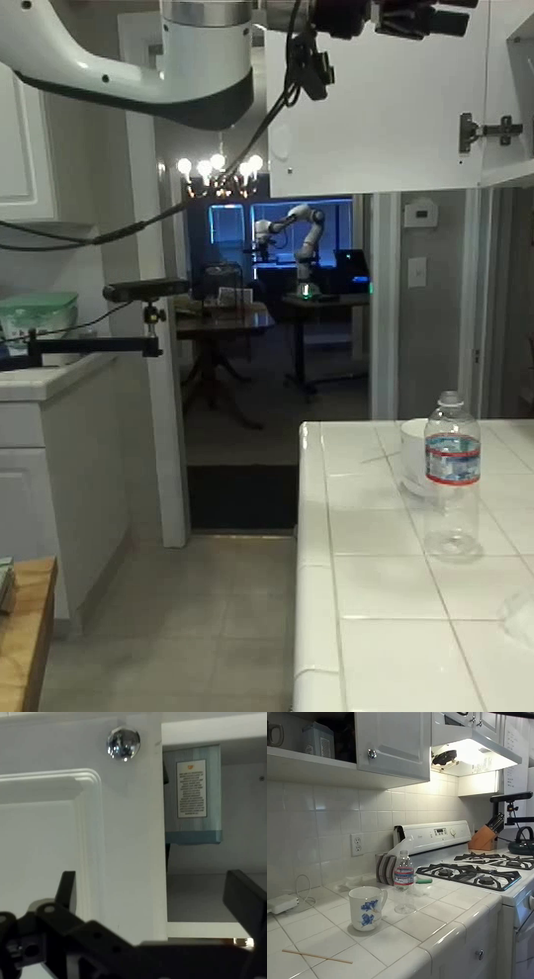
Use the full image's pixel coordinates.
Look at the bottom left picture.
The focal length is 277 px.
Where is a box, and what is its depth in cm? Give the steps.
Location: (192, 801)
Endpoints: (191, 748), (193, 844)
Apparent size = √((193 − 191)² + (844 − 748)²) = 96 px
True size ≈ 13.3 cm
Depth = focal length × true size ÷ apparent size = 277 × 13.3 ÷ 96 = 38.4 cm
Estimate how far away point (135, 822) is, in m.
0.265
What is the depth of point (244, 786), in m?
0.534
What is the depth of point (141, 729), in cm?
25.8
